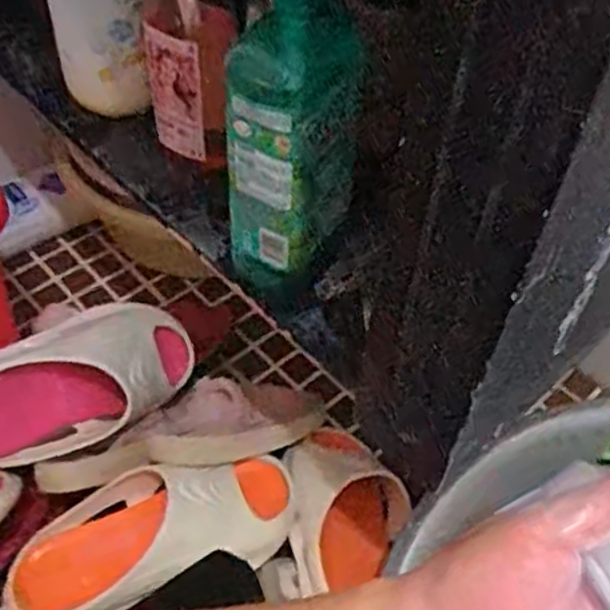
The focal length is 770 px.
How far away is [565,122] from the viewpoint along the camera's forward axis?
1.826 feet

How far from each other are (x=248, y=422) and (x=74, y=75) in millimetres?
401

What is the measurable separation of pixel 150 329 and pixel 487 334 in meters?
0.37

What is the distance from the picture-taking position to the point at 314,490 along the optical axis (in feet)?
2.54

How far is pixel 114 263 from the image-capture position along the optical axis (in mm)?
1109

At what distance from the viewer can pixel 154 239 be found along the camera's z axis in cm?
109.8

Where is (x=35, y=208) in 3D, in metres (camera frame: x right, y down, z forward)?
(-0.372, -0.133, 1.086)

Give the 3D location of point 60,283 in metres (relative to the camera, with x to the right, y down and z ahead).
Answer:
(-0.336, -0.030, 1.084)

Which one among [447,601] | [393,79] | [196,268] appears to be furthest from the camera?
[196,268]

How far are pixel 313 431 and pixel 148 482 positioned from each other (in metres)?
0.21

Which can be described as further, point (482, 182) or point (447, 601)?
point (482, 182)

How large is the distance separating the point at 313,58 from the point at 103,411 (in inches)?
18.45

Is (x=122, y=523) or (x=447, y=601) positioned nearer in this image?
(x=447, y=601)

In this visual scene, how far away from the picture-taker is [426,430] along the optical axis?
0.69 meters

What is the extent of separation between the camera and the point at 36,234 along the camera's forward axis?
110.1cm

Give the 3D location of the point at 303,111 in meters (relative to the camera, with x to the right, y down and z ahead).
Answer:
(-0.001, -0.118, 0.470)

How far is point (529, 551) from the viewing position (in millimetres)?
287

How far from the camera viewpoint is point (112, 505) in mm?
755

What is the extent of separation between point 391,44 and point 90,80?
0.38 m

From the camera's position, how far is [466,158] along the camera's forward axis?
55.4cm

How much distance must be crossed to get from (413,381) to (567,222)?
0.608 feet

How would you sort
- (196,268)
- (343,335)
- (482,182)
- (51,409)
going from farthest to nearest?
(196,268), (51,409), (343,335), (482,182)

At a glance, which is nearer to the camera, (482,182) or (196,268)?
(482,182)
